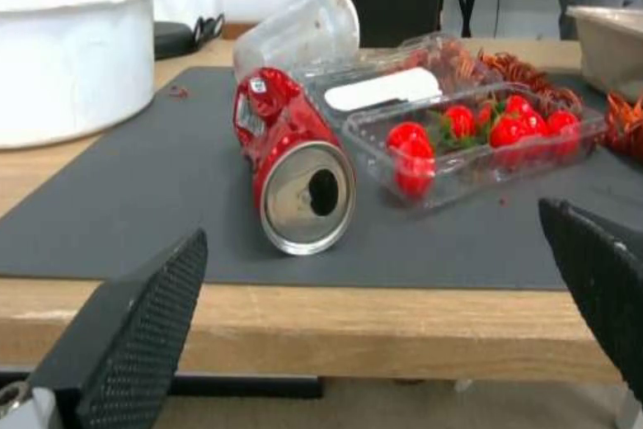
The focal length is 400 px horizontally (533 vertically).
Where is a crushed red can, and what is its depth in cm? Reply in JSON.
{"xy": [302, 172], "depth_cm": 21.3}
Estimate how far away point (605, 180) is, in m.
0.307
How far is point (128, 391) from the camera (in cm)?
7.8
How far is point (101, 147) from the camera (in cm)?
34.7
